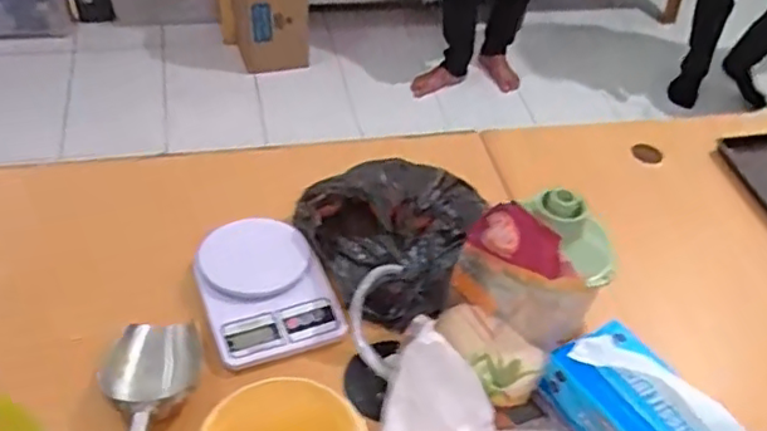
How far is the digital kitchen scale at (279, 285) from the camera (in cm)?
81.4
